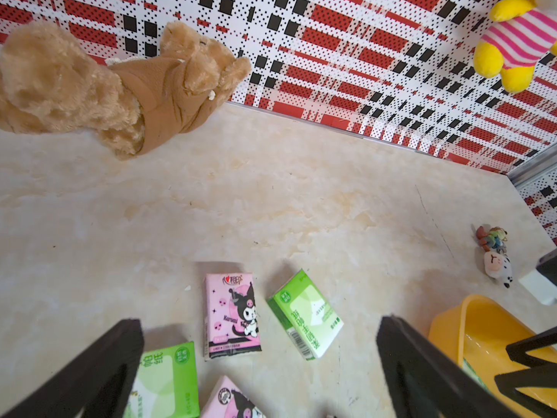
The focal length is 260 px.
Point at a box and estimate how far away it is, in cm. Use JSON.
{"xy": [223, 402], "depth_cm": 21.8}
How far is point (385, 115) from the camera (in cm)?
58.3
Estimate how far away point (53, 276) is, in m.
0.252
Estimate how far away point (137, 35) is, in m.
0.425
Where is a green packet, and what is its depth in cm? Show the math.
Position in the image: (312, 324)
Edge pixels: (286, 331), (326, 301)
Size in pixels = sqrt((326 - 286)**2 + (331 - 301)**2) = 50 px
Actual size ~ 5.4 cm
Distance = focal length * actual size / size in pixels = 260 * 5.4 / 50 = 28.1 cm
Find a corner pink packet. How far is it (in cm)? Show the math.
Position in the image: (231, 319)
Edge pixels: (206, 317), (256, 311)
Size in pixels = sqrt((256 - 206)**2 + (317 - 311)**2) = 50 px
Actual size ~ 5.1 cm
Distance = focal length * actual size / size in pixels = 260 * 5.1 / 50 = 26.5 cm
